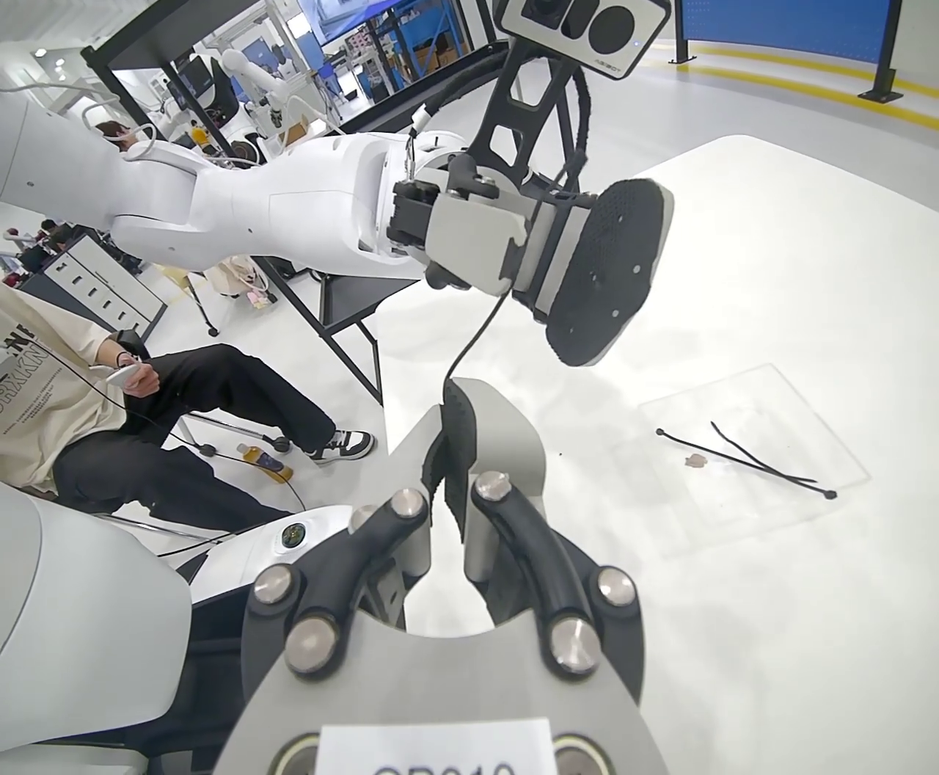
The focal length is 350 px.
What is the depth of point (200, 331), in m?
2.462
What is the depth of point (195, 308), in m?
2.771
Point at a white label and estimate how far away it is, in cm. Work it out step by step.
Position in the image: (490, 746)
Edge pixels: (318, 746), (552, 746)
Apparent span = 552 - 318 = 234 px
True span ~ 3.3 cm
Depth = focal length * true span / apparent span = 350 * 3.3 / 234 = 4.9 cm
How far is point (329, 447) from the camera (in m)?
1.226
